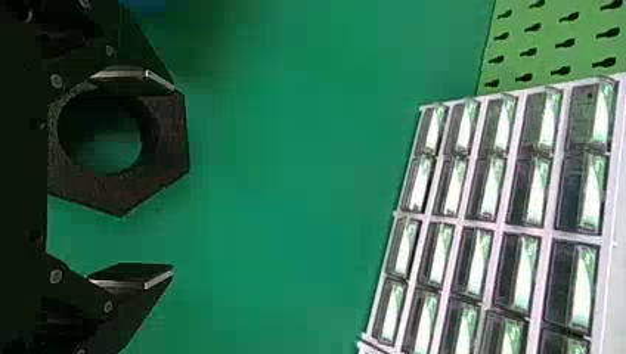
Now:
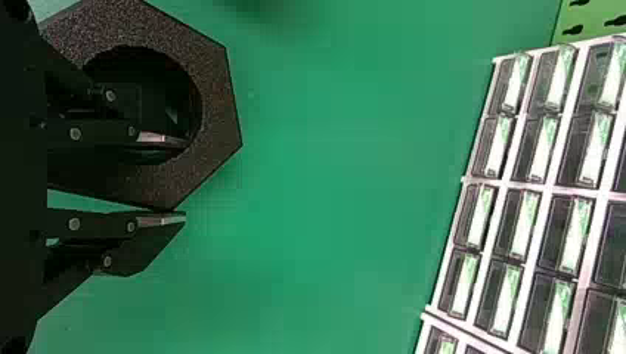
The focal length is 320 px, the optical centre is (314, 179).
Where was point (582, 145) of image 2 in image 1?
[481, 183]
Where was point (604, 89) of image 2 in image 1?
[496, 136]
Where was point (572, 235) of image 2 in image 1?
[475, 263]
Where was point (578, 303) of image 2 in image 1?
[481, 324]
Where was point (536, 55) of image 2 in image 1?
[451, 105]
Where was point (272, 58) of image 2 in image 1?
[201, 110]
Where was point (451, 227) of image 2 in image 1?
[384, 257]
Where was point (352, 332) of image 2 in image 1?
out of view
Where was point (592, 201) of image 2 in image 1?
[491, 232]
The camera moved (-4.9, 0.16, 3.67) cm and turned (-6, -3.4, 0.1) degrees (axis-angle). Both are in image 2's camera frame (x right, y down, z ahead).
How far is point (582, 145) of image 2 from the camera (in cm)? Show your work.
In image 1: (481, 183)
Lens distortion: small
Corrected for the turn = (481, 183) rotated by (6, 3.4, -0.1) degrees = (507, 149)
Shift in x = 507 − 582 = -75 px
Pixels from centre = 507 − 314 = 193 px
Depth = (focal length × move right − pixels from centre × move ahead) / shift = (320 × (-4.9) − 193 × 3.67) / (-75) = (-1568 − 708.31) / (-75) = -2276.31 / (-75) = 30.4 cm
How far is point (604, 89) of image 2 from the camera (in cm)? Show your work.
In image 1: (496, 136)
Lens distortion: small
Corrected for the turn = (496, 136) rotated by (6, 3.4, -0.1) degrees = (526, 99)
Shift in x = 526 − 604 = -78 px
Pixels from centre = 526 − 314 = 212 px
Depth = (focal length × move right − pixels from centre × move ahead) / shift = (320 × (-4.9) − 212 × 3.67) / (-78) = (-1568 − 778.04) / (-78) = -2346.04 / (-78) = 30.1 cm
